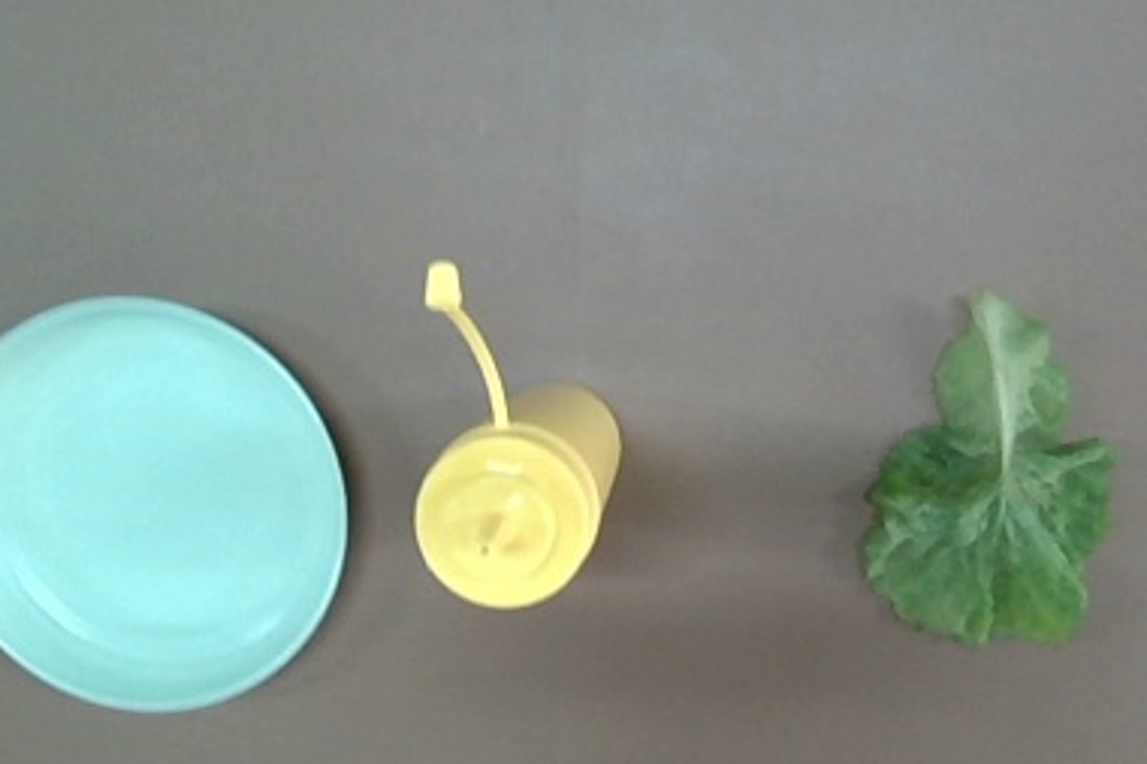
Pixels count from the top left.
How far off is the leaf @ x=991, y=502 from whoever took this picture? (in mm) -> 556 mm.
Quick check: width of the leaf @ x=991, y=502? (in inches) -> 4.3 in.
